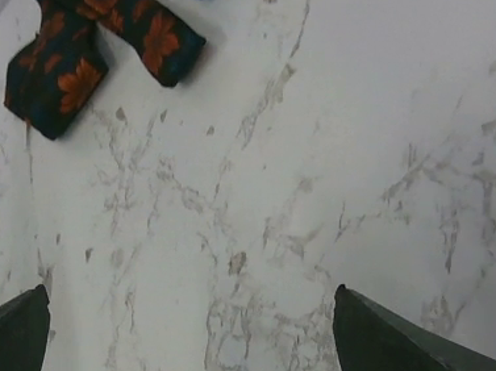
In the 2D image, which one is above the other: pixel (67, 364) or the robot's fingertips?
The robot's fingertips.
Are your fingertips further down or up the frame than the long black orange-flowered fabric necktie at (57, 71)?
Down.
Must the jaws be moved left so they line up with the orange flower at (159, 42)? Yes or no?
Yes.
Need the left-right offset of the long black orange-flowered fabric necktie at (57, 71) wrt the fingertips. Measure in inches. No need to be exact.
Left by 4 inches.
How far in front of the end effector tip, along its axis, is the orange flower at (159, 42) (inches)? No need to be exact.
8 inches.
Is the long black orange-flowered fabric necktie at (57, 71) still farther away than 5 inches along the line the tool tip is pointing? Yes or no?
Yes.
